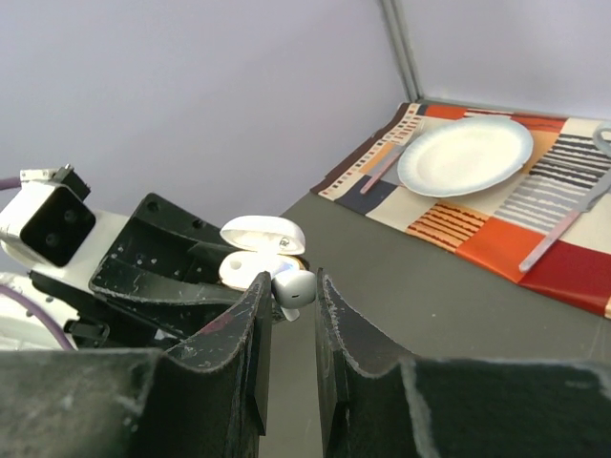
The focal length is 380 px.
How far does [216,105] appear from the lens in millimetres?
684

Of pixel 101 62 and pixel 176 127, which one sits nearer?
pixel 101 62

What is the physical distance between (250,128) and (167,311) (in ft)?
1.829

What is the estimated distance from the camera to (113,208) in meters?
0.655

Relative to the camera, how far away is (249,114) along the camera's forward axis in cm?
72.2

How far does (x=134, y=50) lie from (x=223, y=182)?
27.1cm

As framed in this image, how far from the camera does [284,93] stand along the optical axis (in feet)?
2.444

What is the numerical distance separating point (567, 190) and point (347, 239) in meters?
0.333

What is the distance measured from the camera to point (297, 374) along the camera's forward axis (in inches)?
20.15

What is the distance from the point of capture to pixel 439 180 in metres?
0.629

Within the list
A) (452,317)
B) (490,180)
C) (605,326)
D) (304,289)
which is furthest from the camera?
(490,180)

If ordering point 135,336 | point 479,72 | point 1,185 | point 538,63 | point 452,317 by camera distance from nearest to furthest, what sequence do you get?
1. point 1,185
2. point 135,336
3. point 452,317
4. point 538,63
5. point 479,72

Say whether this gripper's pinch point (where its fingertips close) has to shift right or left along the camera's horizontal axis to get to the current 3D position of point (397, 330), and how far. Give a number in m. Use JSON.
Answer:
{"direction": "right", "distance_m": 0.125}

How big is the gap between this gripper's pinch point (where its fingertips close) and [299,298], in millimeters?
8

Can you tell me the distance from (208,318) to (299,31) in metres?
0.649

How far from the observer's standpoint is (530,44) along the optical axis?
2.036 ft

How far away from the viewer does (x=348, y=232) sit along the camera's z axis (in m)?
0.663

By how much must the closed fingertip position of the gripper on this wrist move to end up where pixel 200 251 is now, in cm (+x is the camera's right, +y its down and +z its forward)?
(-6.6, -0.7, 10.0)

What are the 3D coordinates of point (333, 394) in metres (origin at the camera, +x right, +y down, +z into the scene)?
(0.004, 0.025, 0.058)

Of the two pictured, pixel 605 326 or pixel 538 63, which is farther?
pixel 538 63

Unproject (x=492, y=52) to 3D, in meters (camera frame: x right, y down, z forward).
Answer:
(0.346, -0.332, 0.686)

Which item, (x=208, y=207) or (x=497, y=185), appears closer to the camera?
(x=497, y=185)

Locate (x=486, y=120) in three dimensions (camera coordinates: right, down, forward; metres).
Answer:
(0.315, -0.194, 0.646)

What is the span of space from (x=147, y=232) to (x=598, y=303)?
17.56 inches

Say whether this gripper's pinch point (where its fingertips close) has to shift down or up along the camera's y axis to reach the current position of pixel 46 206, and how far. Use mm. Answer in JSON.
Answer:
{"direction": "up", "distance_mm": 35}

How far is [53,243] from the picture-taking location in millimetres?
225

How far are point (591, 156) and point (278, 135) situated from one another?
0.534m
